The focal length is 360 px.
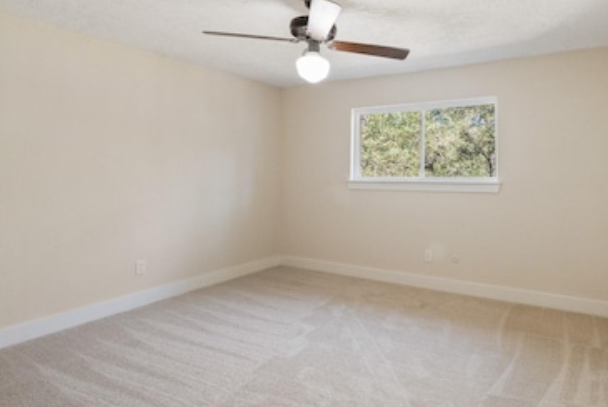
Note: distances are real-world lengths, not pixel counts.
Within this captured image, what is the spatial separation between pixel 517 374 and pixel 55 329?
3.47m

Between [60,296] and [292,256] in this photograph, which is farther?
[292,256]

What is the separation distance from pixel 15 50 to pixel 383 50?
274 centimetres

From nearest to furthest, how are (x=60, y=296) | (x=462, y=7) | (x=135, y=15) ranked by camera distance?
1. (x=462, y=7)
2. (x=135, y=15)
3. (x=60, y=296)

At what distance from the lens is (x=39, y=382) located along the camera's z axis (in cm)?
271

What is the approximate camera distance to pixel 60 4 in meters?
2.92

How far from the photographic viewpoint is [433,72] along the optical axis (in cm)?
364

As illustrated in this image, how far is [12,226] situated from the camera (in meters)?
3.33

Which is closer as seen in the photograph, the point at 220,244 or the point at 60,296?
the point at 60,296

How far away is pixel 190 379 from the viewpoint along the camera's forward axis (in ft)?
8.32

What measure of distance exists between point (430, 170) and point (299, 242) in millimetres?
2045

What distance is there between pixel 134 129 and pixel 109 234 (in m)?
0.97

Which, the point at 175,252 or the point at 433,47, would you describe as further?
the point at 175,252

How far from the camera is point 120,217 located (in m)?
3.84

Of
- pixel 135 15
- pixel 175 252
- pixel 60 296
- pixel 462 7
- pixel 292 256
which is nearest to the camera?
pixel 462 7

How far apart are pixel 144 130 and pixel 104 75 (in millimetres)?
549

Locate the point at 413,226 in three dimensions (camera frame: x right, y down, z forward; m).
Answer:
(1.27, 0.25, 3.91)

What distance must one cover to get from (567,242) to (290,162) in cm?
345

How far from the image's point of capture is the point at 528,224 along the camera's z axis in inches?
122

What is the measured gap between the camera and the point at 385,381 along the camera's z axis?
7.36ft

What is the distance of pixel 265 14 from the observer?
266 centimetres

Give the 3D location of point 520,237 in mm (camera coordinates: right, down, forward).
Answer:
(2119, 340, 3165)

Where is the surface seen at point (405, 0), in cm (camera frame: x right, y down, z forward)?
(68, -134, 222)
